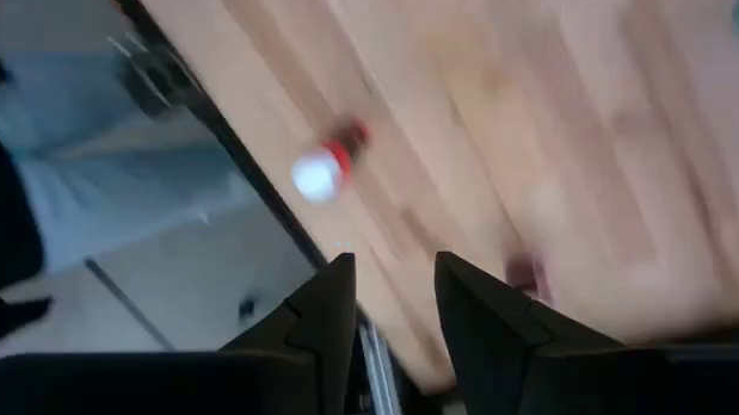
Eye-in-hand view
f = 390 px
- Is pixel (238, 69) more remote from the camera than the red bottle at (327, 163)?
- yes
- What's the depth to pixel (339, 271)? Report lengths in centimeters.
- about 9.1 cm
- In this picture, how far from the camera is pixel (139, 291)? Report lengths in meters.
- about 1.765 m
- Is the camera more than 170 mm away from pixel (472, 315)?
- no
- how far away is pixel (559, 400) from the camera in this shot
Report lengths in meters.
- about 0.055 m
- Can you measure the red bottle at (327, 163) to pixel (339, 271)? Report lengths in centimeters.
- about 17.2 cm
